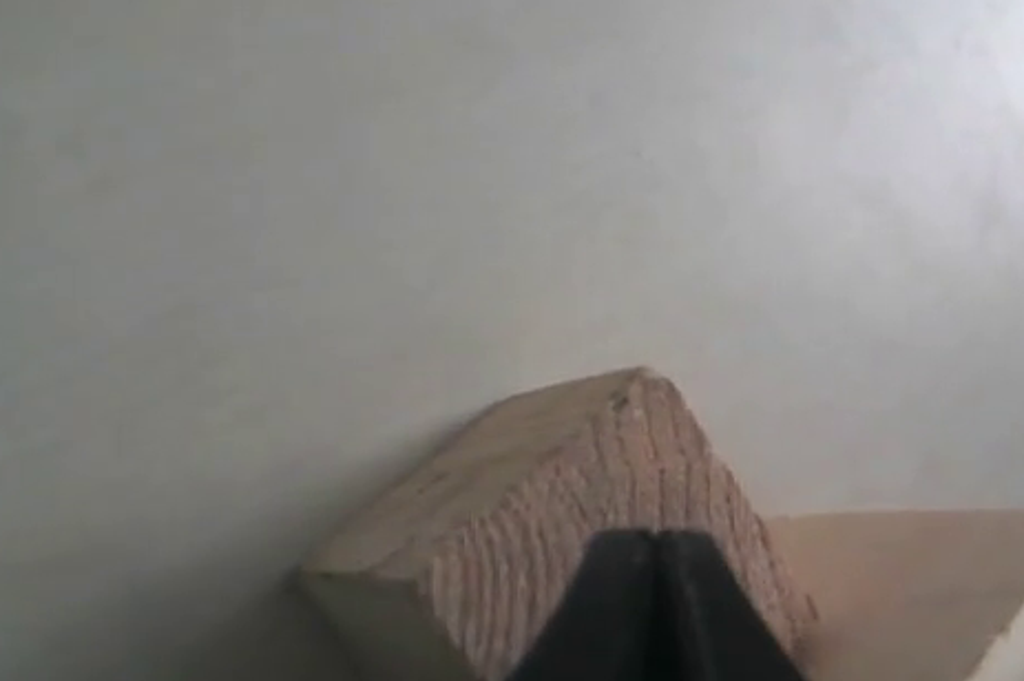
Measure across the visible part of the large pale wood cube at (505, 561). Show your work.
True size ≈ 6.6 cm
Opposite edges: (325, 610), (743, 497)
Size in the image = sqrt((743 - 325)^2 + (610 - 497)^2) = 433 px
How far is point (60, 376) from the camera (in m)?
0.157
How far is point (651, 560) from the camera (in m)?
0.107
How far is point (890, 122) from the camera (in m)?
0.270
